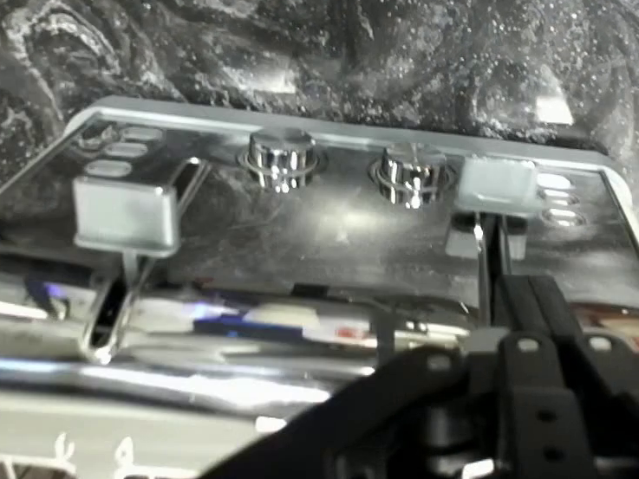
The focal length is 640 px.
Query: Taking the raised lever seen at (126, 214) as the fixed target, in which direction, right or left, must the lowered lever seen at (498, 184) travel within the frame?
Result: Left
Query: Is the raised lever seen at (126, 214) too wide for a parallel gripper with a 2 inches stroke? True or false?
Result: False
